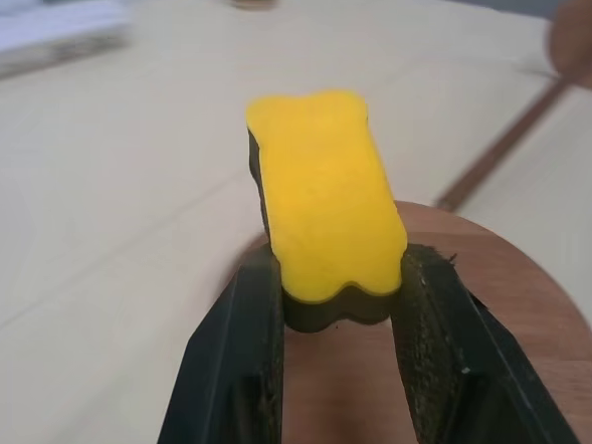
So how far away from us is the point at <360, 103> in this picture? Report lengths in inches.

4 inches, roughly.

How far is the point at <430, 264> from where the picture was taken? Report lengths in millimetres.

76 millimetres or so.

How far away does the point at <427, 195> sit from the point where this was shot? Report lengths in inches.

Approximately 8 inches.

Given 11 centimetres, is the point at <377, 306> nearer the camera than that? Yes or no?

Yes

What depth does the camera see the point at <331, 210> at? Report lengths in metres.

Roughly 0.08 metres.

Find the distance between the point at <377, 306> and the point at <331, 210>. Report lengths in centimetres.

It comes to 2 centimetres.

